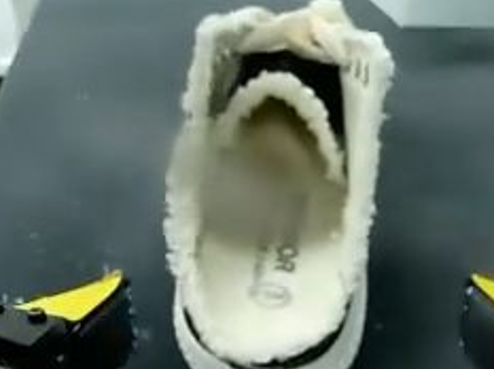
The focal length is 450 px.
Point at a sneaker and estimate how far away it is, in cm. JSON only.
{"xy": [280, 350], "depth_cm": 12.8}
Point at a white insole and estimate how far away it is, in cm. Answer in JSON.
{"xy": [270, 255], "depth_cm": 18.1}
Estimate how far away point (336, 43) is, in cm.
23.0
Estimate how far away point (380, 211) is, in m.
0.246
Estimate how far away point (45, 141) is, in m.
0.266
